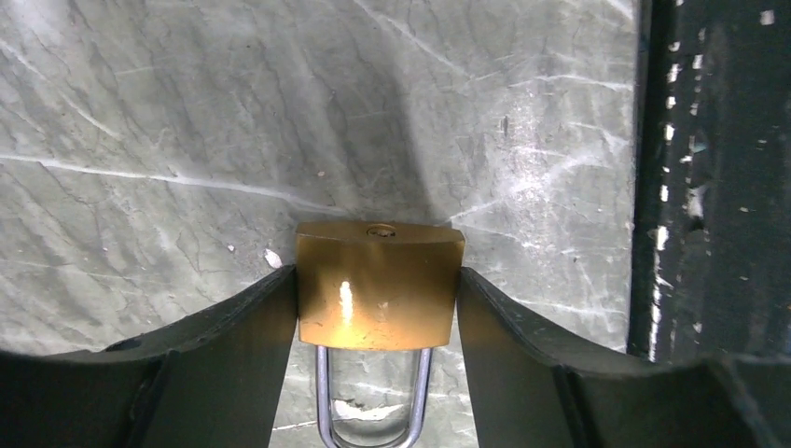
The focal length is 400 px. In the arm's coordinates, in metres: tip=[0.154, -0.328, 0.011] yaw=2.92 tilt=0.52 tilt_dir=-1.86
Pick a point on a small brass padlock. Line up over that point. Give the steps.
Small brass padlock: pixel (378, 286)
Spot straight below the gripper: (378, 273)
Gap right in the image ≈ 0.000 m
Gap up in the image ≈ 0.004 m
Image right, in the arm's axes = (cos(yaw), sin(yaw)) = (cos(2.92), sin(2.92)) = (-0.976, 0.220)
Image up, in the arm's axes = (-sin(yaw), cos(yaw)) = (-0.220, -0.976)
Move = gap right * image right + gap up * image up = 0.000 * (-0.976, 0.220) + 0.004 * (-0.220, -0.976) = (-0.001, -0.004) m
Target = tip + move = (0.154, -0.328) + (-0.001, -0.004) = (0.153, -0.332) m
Length of the move = sqrt((-0.001)^2 + (-0.004)^2) = 0.004 m
Lined up before the move (within 0.02 m)? 0.004 < 0.02, so yes
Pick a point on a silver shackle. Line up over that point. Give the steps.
Silver shackle: pixel (373, 411)
Spot straight below the gripper: (378, 273)
Gap right in the image ≈ -0.002 m
Gap up in the image ≈ -0.073 m
Image right, in the arm's axes = (cos(yaw), sin(yaw)) = (cos(2.92), sin(2.92)) = (-0.976, 0.220)
Image up, in the arm's axes = (-sin(yaw), cos(yaw)) = (-0.220, -0.976)
Move = gap right * image right + gap up * image up = -0.002 * (-0.976, 0.220) + (-0.073) * (-0.220, -0.976) = (0.018, 0.071) m
Target = tip + move = (0.154, -0.328) + (0.018, 0.071) = (0.172, -0.257) m
Length of the move = sqrt(0.018^2 + 0.071^2) = 0.073 m
Lined up before the move (within 0.02 m)? 0.073 >= 0.02, so no
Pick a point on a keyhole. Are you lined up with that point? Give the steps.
Keyhole: pixel (380, 229)
Spot straight below the gripper: (378, 273)
Gap right in the image ≈ 0.001 m
Gap up in the image ≈ 0.020 m
Image right, in the arm's axes = (cos(yaw), sin(yaw)) = (cos(2.92), sin(2.92)) = (-0.976, 0.220)
Image up, in the arm's axes = (-sin(yaw), cos(yaw)) = (-0.220, -0.976)
Move = gap right * image right + gap up * image up = 0.001 * (-0.976, 0.220) + 0.020 * (-0.220, -0.976) = (-0.005, -0.019) m
Target = tip + move = (0.154, -0.328) + (-0.005, -0.019) = (0.149, -0.347) m
Length of the move = sqrt((-0.005)^2 + (-0.019)^2) = 0.01965 m
Lined up (within 0.02 m)? 0.01965 < 0.02, so yes
